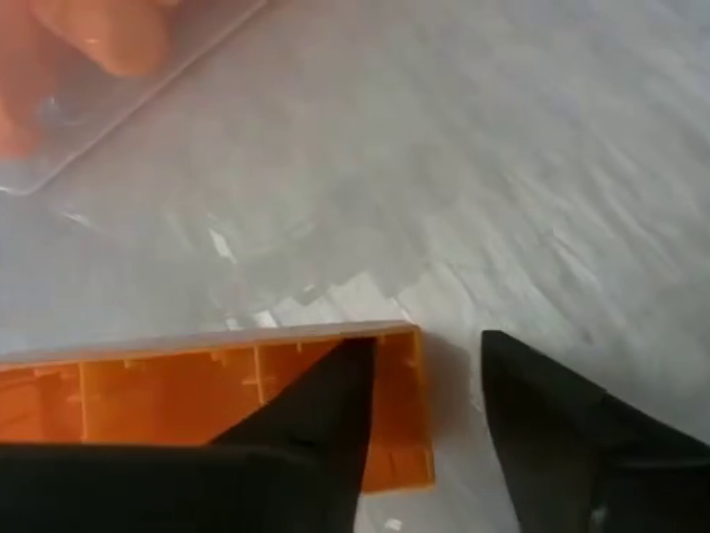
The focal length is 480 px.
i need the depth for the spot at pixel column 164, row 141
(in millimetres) 164 mm
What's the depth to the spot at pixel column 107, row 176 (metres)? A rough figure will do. 0.17 m
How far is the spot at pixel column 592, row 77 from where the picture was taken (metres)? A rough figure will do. 0.11 m
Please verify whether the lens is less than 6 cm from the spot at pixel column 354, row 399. No
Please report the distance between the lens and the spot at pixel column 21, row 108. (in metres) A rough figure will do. 0.17 m
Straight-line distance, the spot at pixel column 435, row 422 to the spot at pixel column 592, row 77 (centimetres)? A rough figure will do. 9 cm
